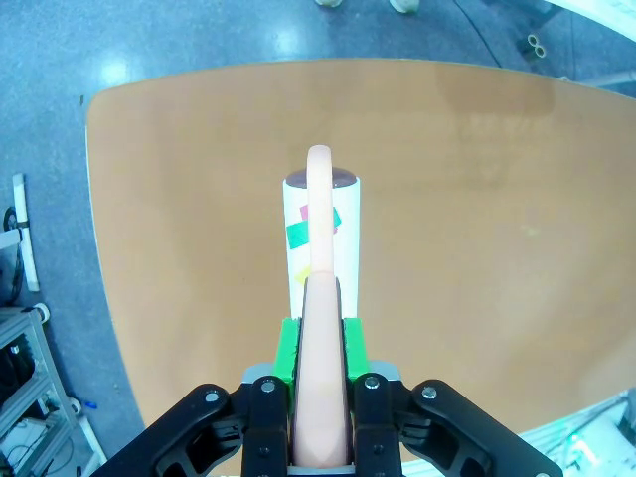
What is the depth value of pixel x=67, y=148 (cm)? Leave out the unit. 111.4
How far away does the table seen at x=477, y=247 sit from the point where this was shot (cm)? Leave out the unit. Answer NOT_FOUND if you can't see it. 43.8
Pixel x=40, y=213 is it farther from camera than pixel x=553, y=450? Yep.
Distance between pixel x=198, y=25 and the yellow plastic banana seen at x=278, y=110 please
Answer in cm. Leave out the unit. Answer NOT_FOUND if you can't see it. NOT_FOUND
